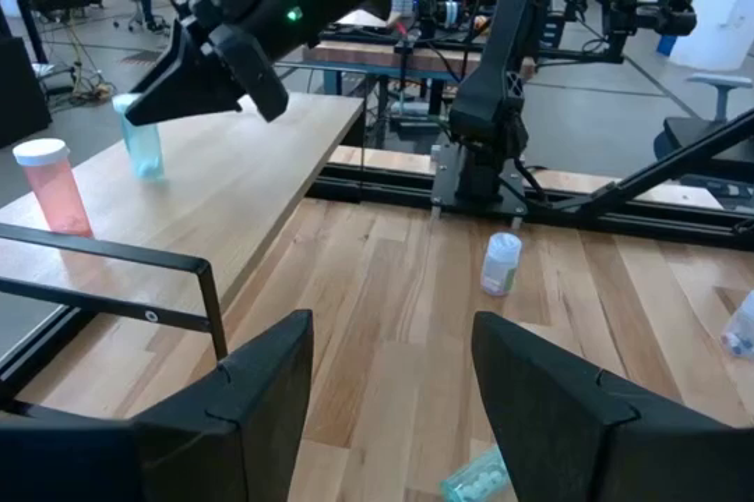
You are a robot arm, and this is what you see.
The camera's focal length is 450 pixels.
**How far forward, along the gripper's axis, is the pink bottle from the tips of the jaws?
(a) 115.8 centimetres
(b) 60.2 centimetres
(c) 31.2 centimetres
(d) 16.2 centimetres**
(d) 16.2 centimetres

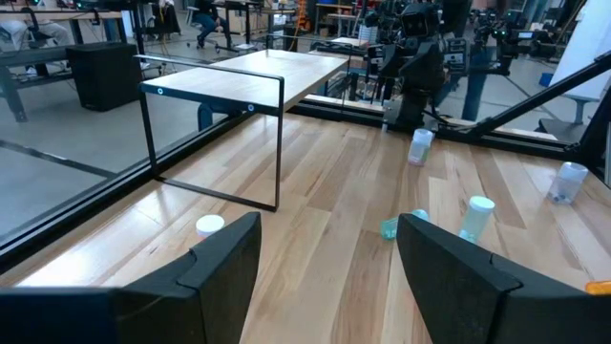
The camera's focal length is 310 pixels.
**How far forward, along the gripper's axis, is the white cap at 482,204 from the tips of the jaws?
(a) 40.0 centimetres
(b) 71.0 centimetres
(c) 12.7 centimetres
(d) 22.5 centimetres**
(d) 22.5 centimetres

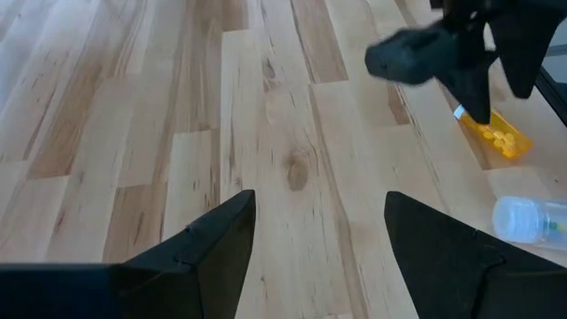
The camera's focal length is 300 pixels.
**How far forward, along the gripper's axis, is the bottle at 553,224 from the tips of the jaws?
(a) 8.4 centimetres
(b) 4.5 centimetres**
(a) 8.4 centimetres

